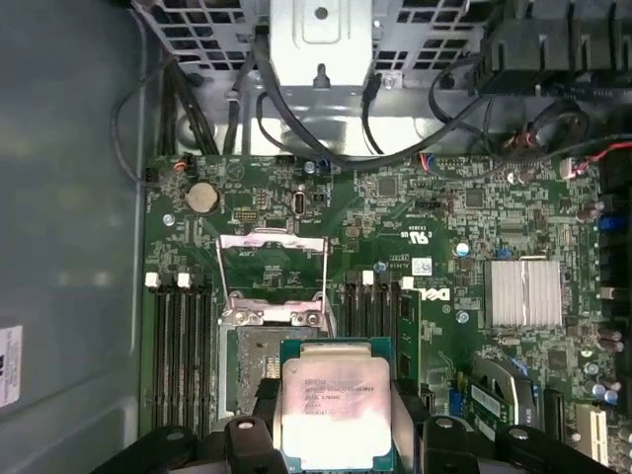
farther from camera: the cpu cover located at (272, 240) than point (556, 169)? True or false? false
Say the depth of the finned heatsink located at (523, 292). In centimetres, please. 24.5 cm
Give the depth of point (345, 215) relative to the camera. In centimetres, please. 26.1 cm
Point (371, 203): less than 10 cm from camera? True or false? false
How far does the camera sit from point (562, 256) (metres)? 0.256 m
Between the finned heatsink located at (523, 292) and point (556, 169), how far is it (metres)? 0.088 m
